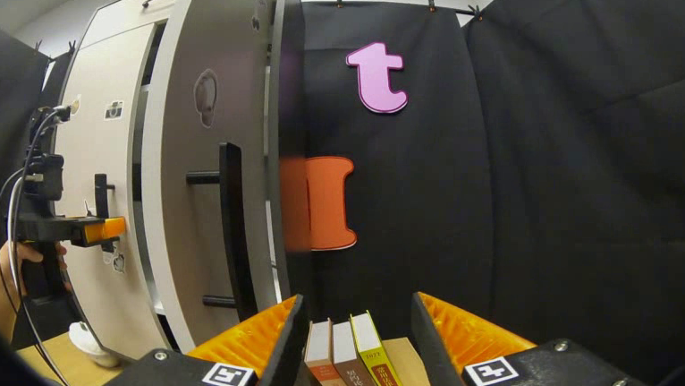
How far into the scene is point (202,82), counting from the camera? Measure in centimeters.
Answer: Estimated at 19.0 cm.
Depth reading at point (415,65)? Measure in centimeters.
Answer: About 88.5 cm.
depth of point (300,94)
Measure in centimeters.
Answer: That's 63.4 cm.
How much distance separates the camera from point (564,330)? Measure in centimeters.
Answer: About 57.9 cm from the camera.
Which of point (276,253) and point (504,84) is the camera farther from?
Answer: The more distant is point (504,84).
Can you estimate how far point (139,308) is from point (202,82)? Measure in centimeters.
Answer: About 55.8 cm, straight-line.
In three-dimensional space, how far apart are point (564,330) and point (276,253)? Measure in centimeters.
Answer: My estimate is 87.3 cm.
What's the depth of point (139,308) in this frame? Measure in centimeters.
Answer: 44.5 cm, roughly.
